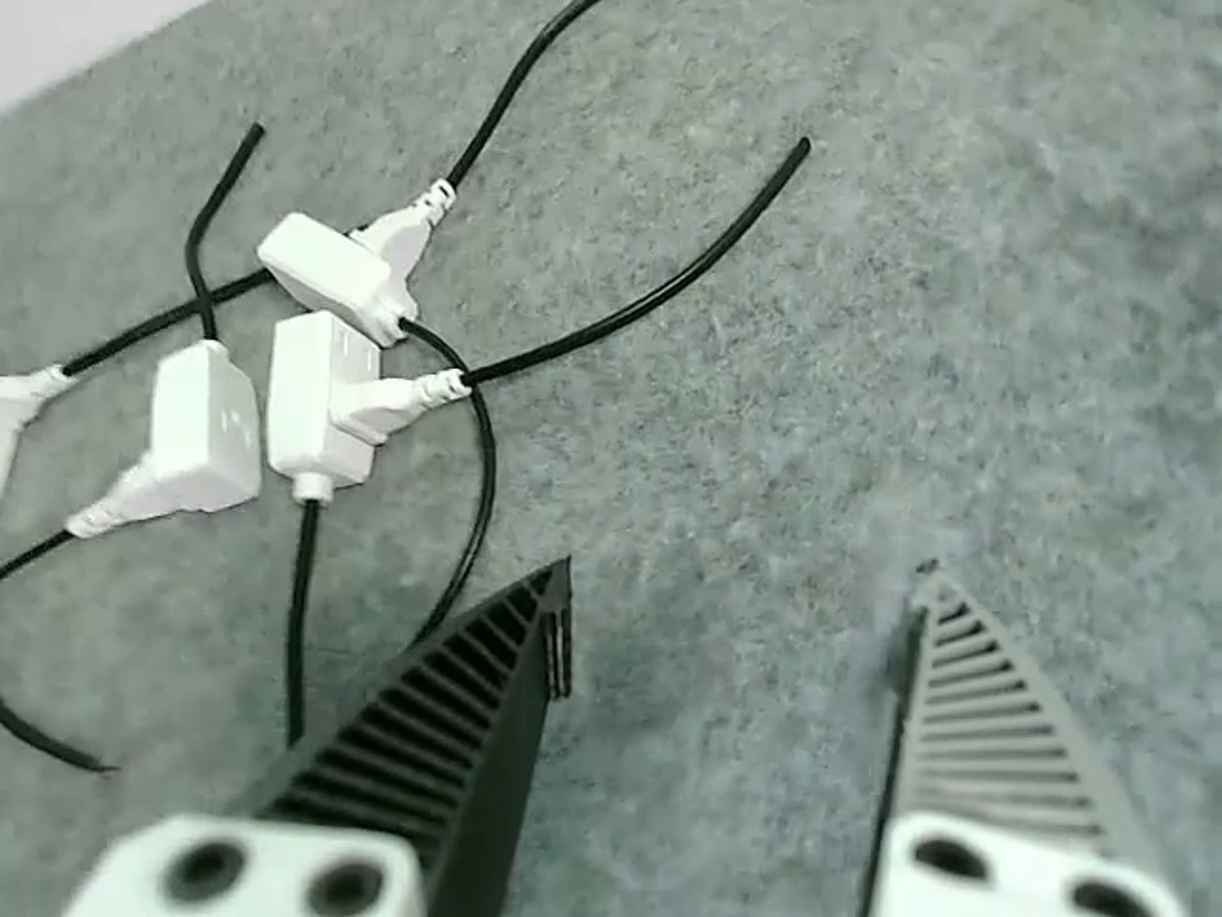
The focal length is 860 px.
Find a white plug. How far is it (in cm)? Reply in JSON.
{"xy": [354, 276], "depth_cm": 26.7}
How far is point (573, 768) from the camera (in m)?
0.201
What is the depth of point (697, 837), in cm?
18.6
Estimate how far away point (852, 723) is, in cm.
18.5
